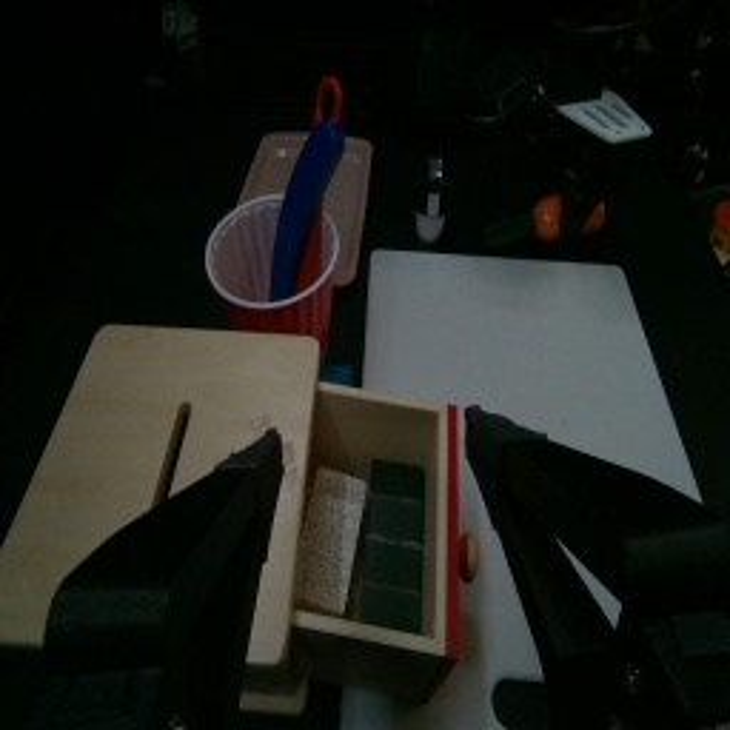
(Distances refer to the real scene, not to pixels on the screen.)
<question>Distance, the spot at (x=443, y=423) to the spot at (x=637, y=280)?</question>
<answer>About 327 mm</answer>
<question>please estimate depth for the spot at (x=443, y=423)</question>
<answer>About 277 mm</answer>
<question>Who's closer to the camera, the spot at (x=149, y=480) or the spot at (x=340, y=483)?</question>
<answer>The spot at (x=149, y=480)</answer>
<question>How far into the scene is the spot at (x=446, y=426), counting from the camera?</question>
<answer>About 276 mm</answer>
